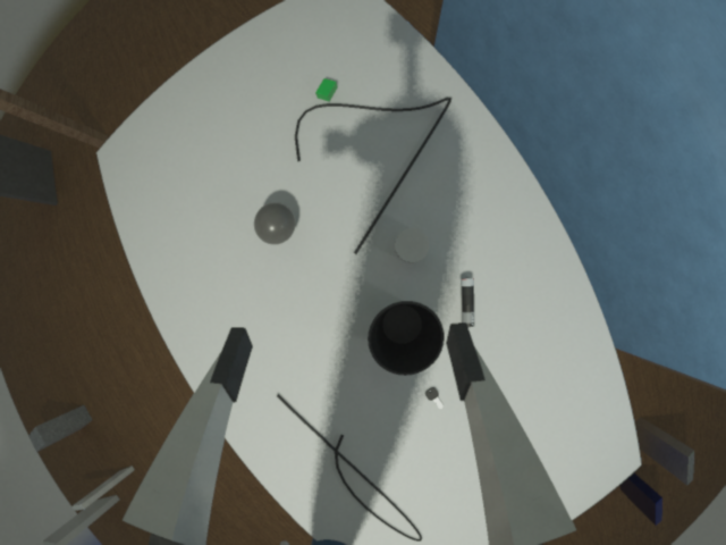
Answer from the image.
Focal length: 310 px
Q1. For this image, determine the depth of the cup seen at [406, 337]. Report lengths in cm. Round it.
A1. ~41 centimetres

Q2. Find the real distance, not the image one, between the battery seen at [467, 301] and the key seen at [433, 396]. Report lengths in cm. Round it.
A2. ~15 centimetres

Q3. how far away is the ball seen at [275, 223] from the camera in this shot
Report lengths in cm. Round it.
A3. ~37 centimetres

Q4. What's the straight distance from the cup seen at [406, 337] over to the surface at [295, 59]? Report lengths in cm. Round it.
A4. ~47 centimetres

